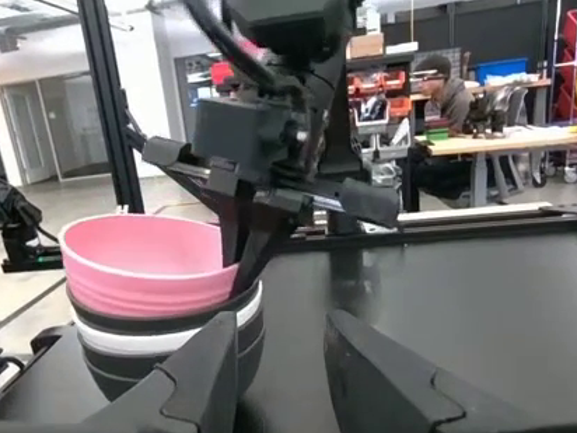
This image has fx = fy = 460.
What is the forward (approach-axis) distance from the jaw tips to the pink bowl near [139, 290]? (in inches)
6.4 inches
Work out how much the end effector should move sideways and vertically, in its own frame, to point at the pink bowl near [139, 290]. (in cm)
7.1 centimeters to the left, 6.8 centimeters down
